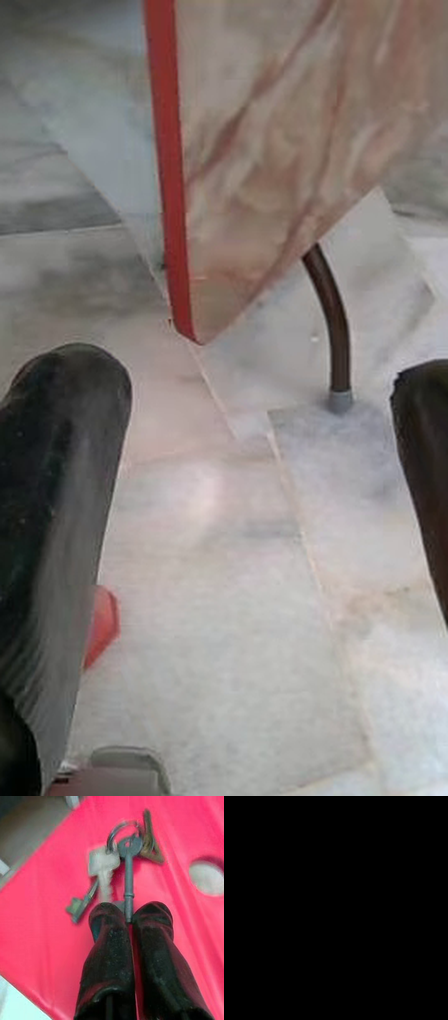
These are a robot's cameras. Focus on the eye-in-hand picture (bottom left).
Q1. Estimate the distance that separates the keys @ column 117, row 857 and the red stool @ column 207, row 950. A rough figure will do.
A1. Somewhere around 0.08 m.

Q2. What distance separates the keys @ column 117, row 857 from the camera? A rough figure will do.
A2. About 0.13 m.

Q3. Quick one: depth of the red stool @ column 207, row 950? A rough figure will do.
A3. The red stool @ column 207, row 950 sits about 0.10 m away.

Q4. Is the surface at column 16, row 976 more distant from the camera than 0.089 m? Return a boolean.
A4. True

Q5. the depth at the surface at column 201, row 849? A rough figure will do.
A5. Estimated at 0.13 m.

